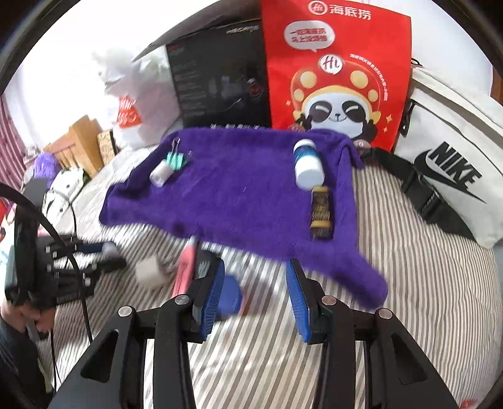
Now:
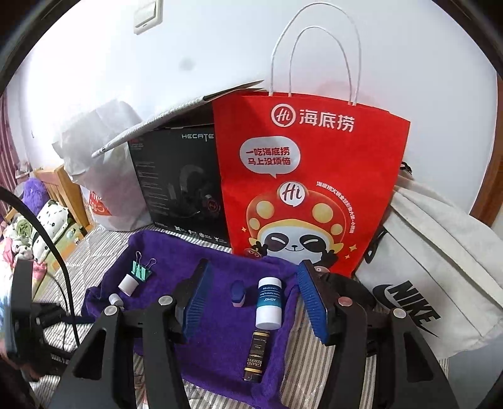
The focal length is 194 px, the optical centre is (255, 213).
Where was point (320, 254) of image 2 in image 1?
[361, 124]
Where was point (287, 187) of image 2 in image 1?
[326, 58]
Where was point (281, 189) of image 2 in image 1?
[321, 61]
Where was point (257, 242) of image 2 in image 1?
[301, 115]
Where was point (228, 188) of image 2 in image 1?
[274, 65]
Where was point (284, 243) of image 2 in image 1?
[328, 111]
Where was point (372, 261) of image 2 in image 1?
[407, 134]
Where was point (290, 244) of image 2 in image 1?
[333, 112]
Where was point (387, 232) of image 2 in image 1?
[415, 103]
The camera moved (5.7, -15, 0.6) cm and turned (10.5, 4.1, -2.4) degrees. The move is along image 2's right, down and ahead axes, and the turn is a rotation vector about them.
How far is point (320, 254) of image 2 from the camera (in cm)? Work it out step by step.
Match in image 1: (361, 124)
Lens distortion: too large to triangulate
Depth ~ 28.4 cm
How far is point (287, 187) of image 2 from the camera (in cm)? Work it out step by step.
Match in image 1: (326, 58)
Lens distortion: too large to triangulate
Depth ~ 24.1 cm
